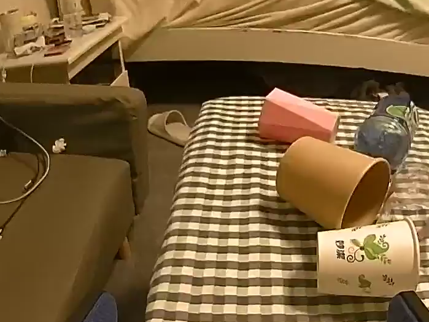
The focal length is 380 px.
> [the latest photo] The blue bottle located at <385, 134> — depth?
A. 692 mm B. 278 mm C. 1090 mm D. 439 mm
D.
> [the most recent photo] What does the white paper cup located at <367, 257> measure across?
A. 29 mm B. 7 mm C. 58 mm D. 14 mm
C.
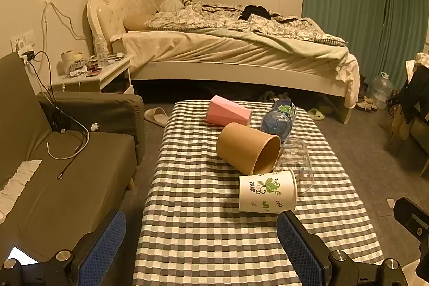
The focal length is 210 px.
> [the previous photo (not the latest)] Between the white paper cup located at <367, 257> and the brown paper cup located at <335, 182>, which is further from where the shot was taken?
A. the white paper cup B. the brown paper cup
B.
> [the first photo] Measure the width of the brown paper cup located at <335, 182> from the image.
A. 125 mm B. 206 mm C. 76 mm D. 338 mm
C.
